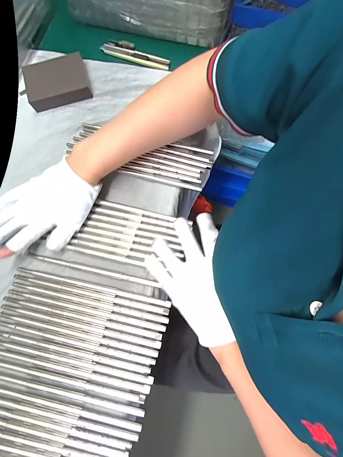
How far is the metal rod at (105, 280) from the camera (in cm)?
31.2
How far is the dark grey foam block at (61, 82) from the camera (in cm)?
38.6
